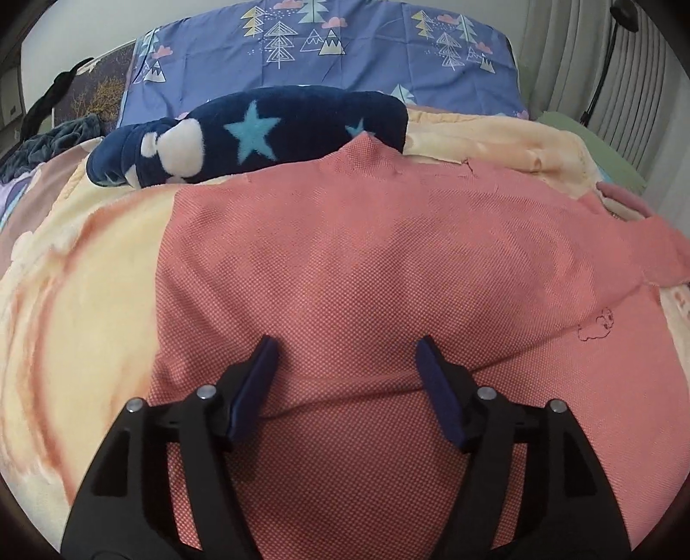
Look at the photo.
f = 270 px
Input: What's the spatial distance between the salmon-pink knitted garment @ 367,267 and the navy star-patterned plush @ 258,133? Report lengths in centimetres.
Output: 16.2 centimetres.
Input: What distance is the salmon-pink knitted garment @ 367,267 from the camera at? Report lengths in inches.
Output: 5.1 inches.
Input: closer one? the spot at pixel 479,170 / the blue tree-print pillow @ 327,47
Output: The spot at pixel 479,170.
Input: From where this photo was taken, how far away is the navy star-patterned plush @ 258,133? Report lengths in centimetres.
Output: 19.7 centimetres.
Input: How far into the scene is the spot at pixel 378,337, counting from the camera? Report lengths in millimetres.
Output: 106 millimetres.
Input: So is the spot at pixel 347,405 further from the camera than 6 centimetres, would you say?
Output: Yes.
